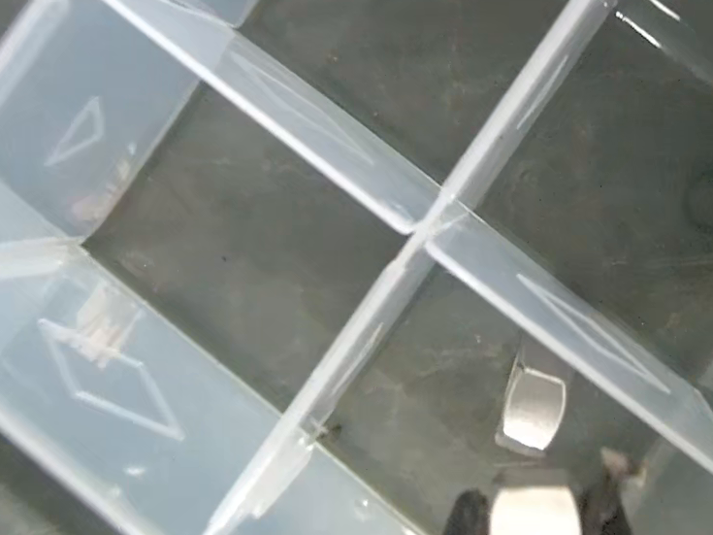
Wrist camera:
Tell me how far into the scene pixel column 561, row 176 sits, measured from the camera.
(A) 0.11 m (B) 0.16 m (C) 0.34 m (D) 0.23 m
(B)
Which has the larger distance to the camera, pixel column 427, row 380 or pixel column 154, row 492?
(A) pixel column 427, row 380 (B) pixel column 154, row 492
(A)
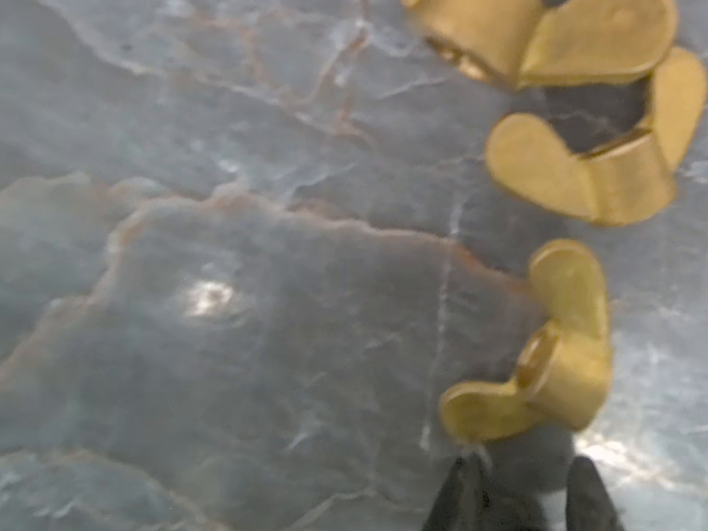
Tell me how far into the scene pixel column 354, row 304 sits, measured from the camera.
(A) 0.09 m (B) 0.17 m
(A)
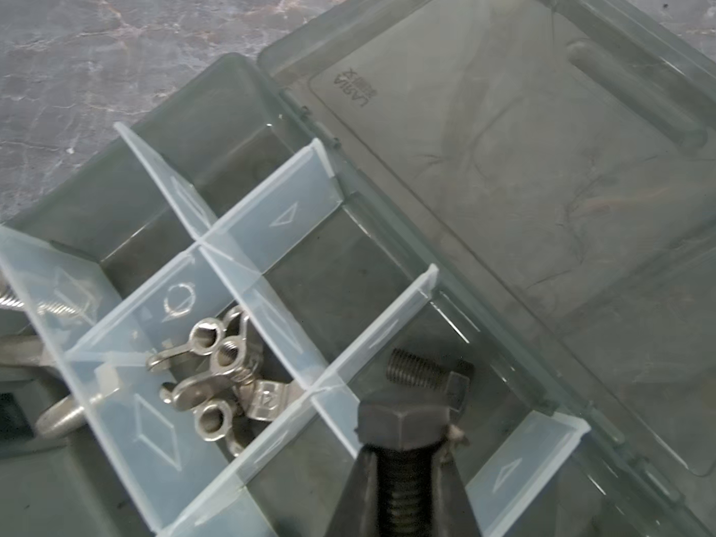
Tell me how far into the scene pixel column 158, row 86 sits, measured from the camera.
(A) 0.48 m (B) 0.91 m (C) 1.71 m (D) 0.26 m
(D)
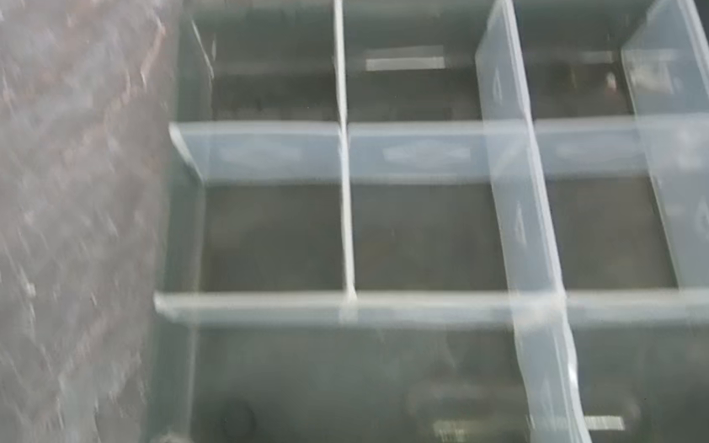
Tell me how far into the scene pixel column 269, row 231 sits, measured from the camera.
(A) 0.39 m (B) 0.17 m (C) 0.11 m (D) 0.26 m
(D)
